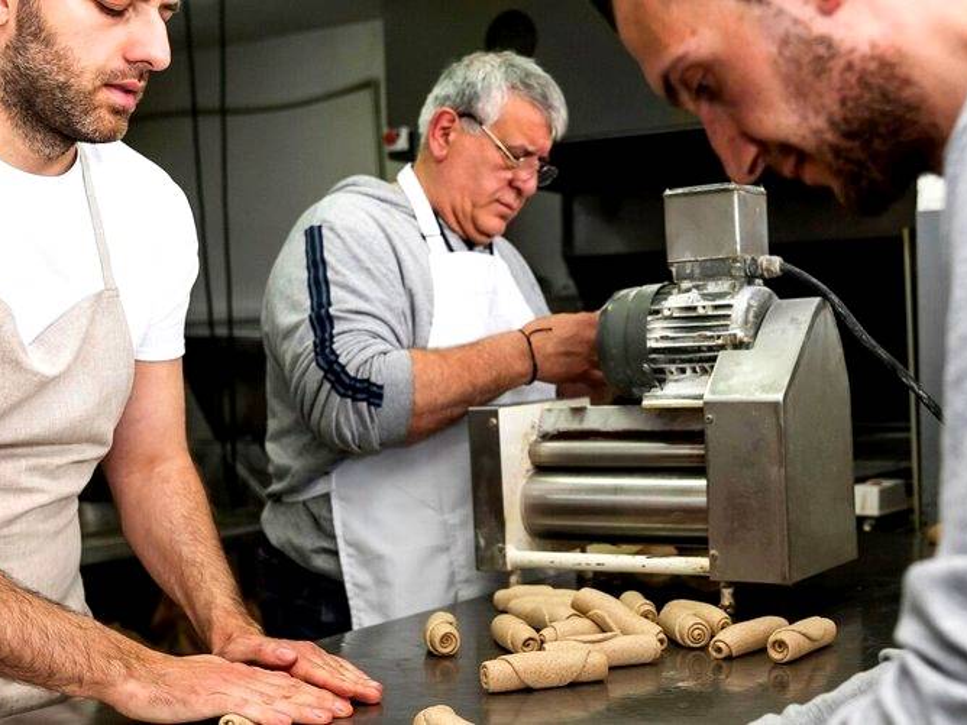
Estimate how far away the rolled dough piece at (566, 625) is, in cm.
164.8
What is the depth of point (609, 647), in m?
1.60
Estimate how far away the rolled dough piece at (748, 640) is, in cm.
164.2
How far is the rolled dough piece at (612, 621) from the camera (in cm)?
171.5
